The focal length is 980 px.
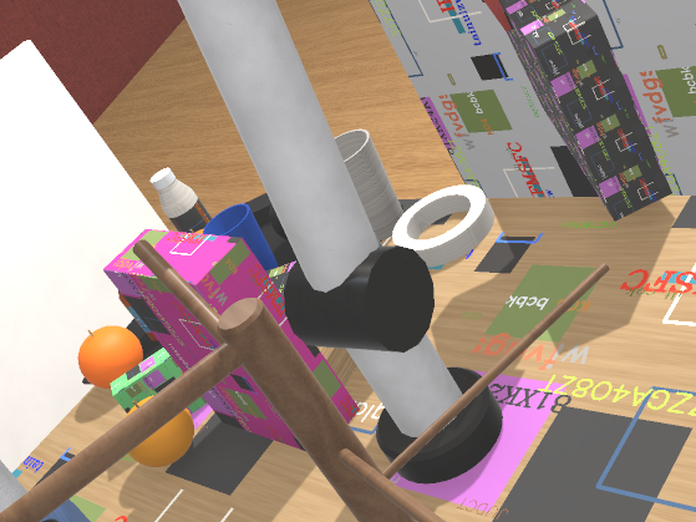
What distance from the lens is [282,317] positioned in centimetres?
83.6

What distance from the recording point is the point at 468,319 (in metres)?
0.930

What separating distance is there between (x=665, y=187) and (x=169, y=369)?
517 millimetres

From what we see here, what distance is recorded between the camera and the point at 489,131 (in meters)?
1.549

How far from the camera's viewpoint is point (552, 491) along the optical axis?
0.720 m

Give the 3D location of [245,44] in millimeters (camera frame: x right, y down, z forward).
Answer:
(-66, -141, 636)

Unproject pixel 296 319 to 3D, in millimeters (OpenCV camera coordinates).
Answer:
(-38, 44, 739)

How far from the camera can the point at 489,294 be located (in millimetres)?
944

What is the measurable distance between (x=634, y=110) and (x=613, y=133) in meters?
0.027

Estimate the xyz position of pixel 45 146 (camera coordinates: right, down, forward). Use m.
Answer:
(-0.464, -0.176, 1.497)

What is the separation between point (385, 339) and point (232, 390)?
0.252 m

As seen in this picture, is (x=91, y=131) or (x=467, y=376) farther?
(x=91, y=131)

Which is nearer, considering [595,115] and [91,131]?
[595,115]

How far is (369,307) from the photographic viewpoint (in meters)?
0.688

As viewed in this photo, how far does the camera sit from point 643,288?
2.769ft

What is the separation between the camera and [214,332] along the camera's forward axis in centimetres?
55.0

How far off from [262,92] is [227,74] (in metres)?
0.026

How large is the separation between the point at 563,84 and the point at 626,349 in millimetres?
227

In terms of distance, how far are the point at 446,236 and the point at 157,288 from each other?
325 millimetres

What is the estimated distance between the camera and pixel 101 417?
112.5 cm
